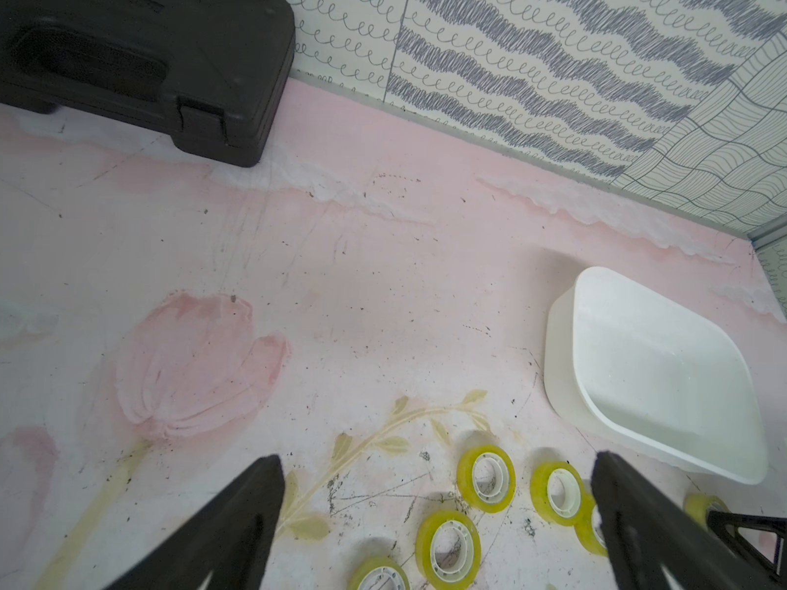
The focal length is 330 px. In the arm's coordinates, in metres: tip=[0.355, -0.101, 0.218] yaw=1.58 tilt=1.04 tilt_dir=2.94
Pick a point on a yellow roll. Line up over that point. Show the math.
Yellow roll: pixel (441, 525)
Going straight down, the gripper lands at: (352, 489)
Offset right in the picture ≈ 0.070 m
Offset up in the picture ≈ -0.023 m
Picture right, in the arm's axes = (cos(yaw), sin(yaw)) = (cos(1.58), sin(1.58)) = (-0.009, 1.000)
Picture up, in the arm's axes = (-sin(yaw), cos(yaw)) = (-1.000, -0.009)
Move = offset right × picture right + offset up × picture up = 0.070 × (-0.009, 1.000) + (-0.023) × (-1.000, -0.009) = (0.022, 0.070) m
Target = tip + move = (0.355, -0.101) + (0.022, 0.070) = (0.377, -0.031) m
Length of the move = √(0.022² + 0.070²) = 0.073 m
Already lined up (within 0.02 m)? 0.073 ≥ 0.02, so no
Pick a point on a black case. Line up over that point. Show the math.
Black case: pixel (179, 68)
Going straight down, the gripper lands at: (352, 489)
Offset right in the picture ≈ -0.190 m
Offset up in the picture ≈ 0.286 m
Picture right, in the arm's axes = (cos(yaw), sin(yaw)) = (cos(1.58), sin(1.58)) = (-0.009, 1.000)
Picture up, in the arm's axes = (-sin(yaw), cos(yaw)) = (-1.000, -0.009)
Move = offset right × picture right + offset up × picture up = -0.190 × (-0.009, 1.000) + 0.286 × (-1.000, -0.009) = (-0.284, -0.193) m
Target = tip + move = (0.355, -0.101) + (-0.284, -0.193) = (0.071, -0.294) m
Length of the move = √((-0.284)² + (-0.193)²) = 0.343 m
Already lined up (within 0.02 m)? 0.343 ≥ 0.02, so no
